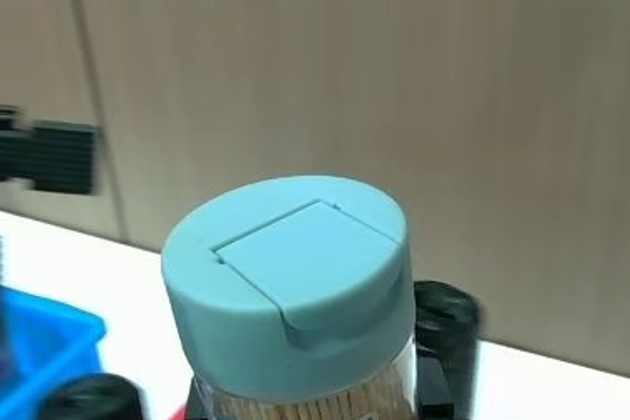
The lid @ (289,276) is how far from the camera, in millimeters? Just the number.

106

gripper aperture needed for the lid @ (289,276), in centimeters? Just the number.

4.1

